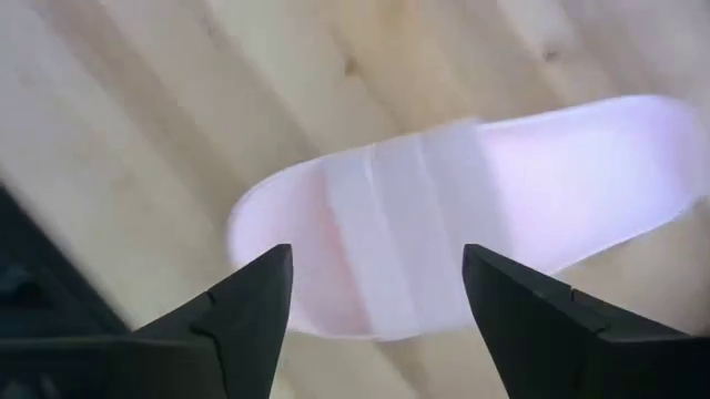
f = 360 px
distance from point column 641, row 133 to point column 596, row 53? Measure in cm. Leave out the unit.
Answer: 5.3
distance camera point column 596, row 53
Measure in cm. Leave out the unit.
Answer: 21.2
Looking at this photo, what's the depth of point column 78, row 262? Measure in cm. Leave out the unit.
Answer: 19.6
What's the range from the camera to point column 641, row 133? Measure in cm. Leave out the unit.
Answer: 20.5
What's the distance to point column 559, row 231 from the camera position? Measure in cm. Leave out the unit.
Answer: 20.3
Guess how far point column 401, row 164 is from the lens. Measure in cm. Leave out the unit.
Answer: 18.8
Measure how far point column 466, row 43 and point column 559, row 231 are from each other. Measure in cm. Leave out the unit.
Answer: 11.9
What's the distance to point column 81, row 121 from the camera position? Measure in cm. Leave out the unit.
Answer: 19.2
